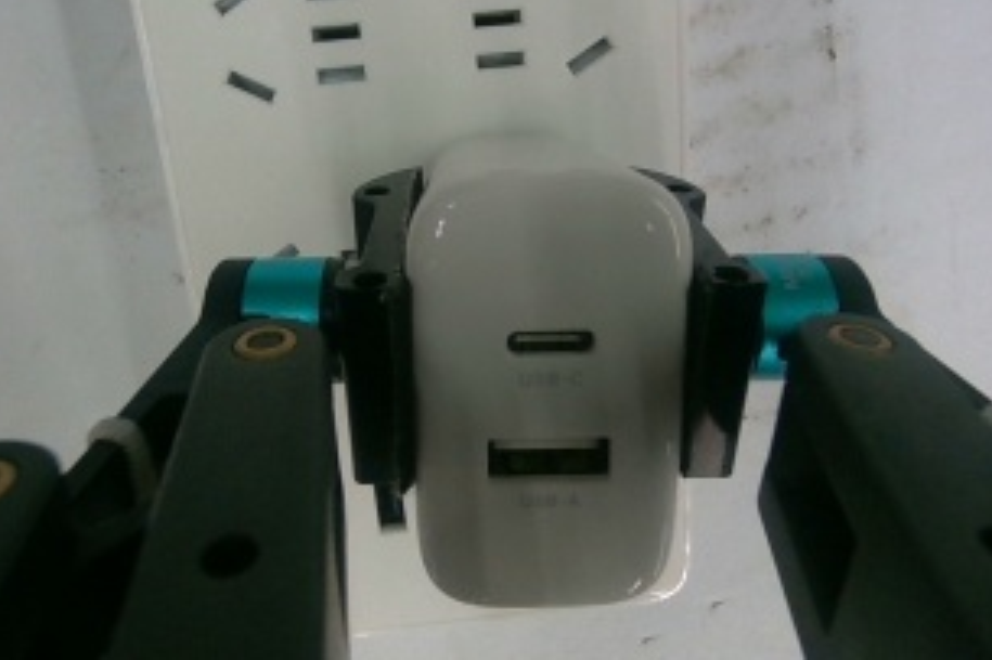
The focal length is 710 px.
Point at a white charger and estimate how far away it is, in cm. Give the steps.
Location: (548, 235)
Endpoints: (414, 370), (681, 370)
Size in the image = 681 − 414 = 267 px
Real size ≈ 3.2 cm
Depth = focal length × real size / size in the image = 710 × 3.2 / 267 = 8.5 cm
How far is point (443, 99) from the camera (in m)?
0.11
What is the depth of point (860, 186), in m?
0.15
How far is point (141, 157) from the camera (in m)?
0.14
